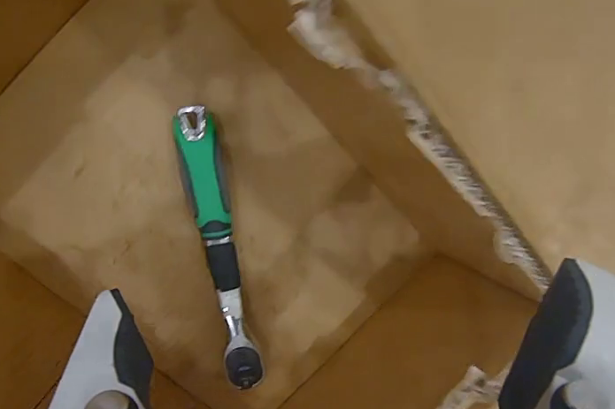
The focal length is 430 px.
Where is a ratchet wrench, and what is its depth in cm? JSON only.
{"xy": [212, 231], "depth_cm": 29.1}
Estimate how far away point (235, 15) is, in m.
0.254
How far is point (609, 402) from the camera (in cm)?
7.5
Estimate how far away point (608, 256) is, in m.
0.184
